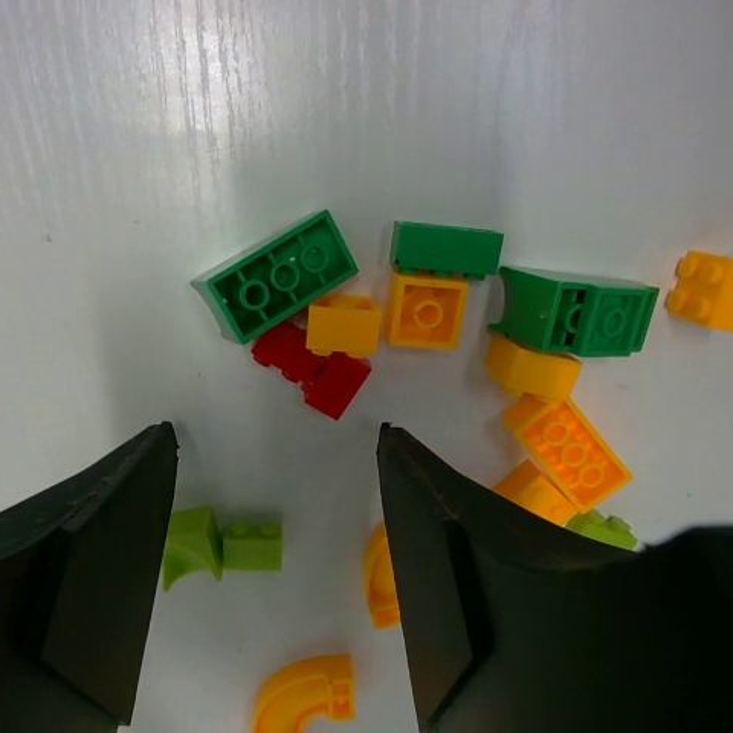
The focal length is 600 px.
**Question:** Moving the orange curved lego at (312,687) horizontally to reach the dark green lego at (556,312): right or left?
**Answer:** Right

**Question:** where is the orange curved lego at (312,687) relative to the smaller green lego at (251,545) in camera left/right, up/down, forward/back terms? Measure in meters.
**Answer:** 0.016 m right; 0.047 m down; 0.017 m forward

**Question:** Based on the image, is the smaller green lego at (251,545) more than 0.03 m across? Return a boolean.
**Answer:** False

